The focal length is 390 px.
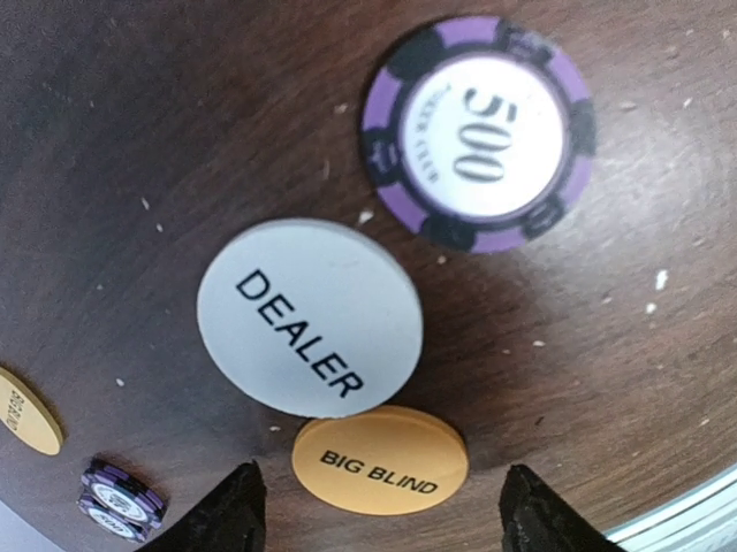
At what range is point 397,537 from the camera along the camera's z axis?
4.90 inches

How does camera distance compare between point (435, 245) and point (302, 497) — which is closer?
point (435, 245)

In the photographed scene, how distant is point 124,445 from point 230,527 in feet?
0.228

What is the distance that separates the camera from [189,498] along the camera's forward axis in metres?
0.122

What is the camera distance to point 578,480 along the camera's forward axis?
0.105m

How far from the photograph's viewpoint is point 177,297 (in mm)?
78

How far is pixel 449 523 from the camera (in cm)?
11.8

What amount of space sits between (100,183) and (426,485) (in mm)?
113

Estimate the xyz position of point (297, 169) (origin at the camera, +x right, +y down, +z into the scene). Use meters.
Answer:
(-0.014, -0.021, 0.065)

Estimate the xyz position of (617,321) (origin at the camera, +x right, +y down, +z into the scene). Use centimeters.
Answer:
(5.4, 0.8, 7.6)

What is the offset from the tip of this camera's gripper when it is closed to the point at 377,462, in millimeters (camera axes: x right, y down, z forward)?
(-1, -6, 3)

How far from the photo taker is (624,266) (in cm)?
7.0

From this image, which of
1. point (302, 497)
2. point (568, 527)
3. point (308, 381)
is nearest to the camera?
point (568, 527)

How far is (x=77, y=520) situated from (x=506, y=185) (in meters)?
0.292

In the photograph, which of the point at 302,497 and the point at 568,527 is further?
the point at 302,497

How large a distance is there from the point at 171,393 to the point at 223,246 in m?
0.050

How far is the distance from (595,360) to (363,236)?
62mm

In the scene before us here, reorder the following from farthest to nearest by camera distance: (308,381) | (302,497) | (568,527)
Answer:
(302,497) → (308,381) → (568,527)

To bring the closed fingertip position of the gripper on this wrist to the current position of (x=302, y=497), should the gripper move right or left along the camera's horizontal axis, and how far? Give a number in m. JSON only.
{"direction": "left", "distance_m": 0.026}

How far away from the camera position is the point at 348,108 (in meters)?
0.059

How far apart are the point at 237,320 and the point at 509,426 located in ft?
0.234

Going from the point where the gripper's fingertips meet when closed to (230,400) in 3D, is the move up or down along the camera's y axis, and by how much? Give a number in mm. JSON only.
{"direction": "up", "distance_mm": 24}

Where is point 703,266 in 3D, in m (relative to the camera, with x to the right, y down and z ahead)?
(0.076, -0.005, 0.069)

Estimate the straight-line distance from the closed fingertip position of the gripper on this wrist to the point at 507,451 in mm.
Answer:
36

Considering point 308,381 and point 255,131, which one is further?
point 308,381

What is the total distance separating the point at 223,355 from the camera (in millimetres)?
81

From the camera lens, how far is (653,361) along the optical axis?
0.082 m
